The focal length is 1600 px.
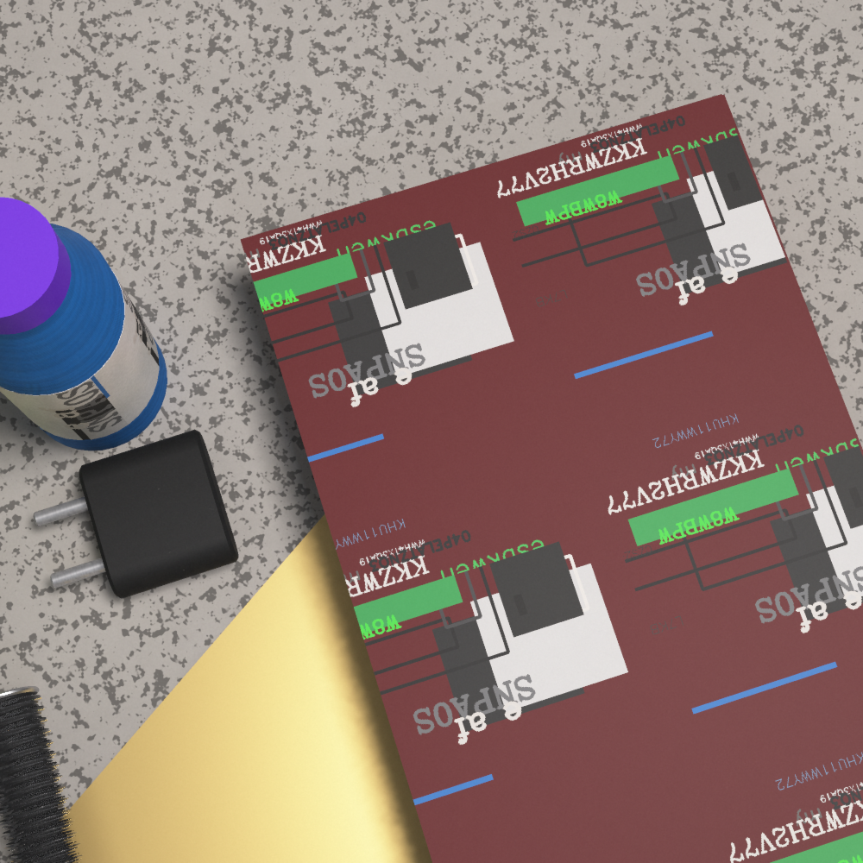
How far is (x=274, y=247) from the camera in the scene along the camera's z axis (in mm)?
459

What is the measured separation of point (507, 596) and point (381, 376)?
71mm

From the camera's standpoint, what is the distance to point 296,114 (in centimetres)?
50.4

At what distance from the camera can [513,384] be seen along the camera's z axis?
0.449m

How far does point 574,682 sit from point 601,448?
6.5cm

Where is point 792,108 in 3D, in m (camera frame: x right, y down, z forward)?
(0.114, -0.102, 0.503)

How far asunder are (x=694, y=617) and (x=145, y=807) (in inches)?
6.46

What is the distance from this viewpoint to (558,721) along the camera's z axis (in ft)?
1.404

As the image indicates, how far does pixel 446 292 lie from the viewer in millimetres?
455

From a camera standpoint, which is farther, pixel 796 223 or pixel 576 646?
pixel 796 223

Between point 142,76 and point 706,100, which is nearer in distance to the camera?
point 706,100

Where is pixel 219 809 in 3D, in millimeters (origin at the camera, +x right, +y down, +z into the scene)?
(-60, 107, 455)

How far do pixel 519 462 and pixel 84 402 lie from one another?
0.393 ft

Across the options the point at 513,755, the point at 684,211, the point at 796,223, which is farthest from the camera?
the point at 796,223

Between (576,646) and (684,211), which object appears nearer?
(576,646)

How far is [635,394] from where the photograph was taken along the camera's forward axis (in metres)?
0.448

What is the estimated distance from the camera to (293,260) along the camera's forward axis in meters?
0.458

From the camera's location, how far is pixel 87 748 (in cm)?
46.0

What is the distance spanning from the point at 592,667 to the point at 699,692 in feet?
0.096

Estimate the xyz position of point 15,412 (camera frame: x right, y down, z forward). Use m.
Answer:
(-0.126, -0.006, 0.483)

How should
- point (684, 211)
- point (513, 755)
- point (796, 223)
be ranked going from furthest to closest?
point (796, 223), point (684, 211), point (513, 755)

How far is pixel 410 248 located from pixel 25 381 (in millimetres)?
118

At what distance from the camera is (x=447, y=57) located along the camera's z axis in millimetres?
508
